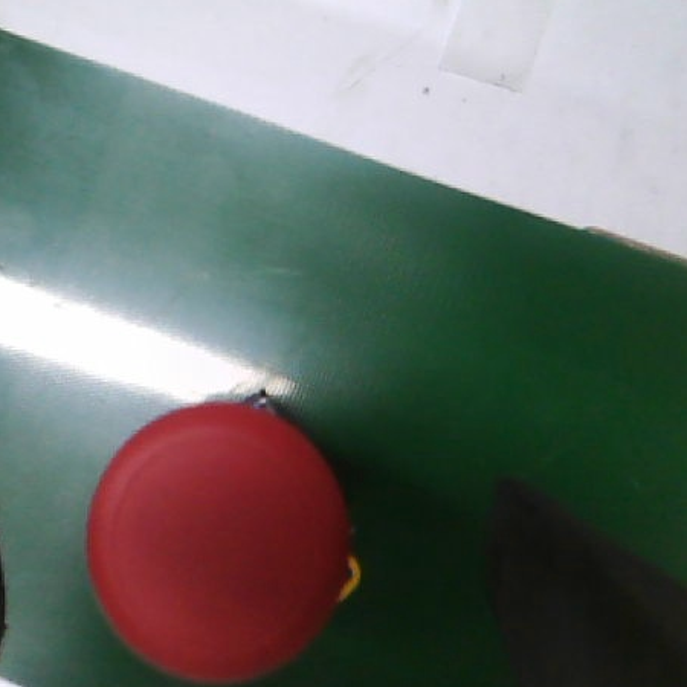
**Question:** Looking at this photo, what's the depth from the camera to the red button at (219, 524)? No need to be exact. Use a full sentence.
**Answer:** Along the camera's viewing axis, the red button at (219, 524) is 12 centimeters out.

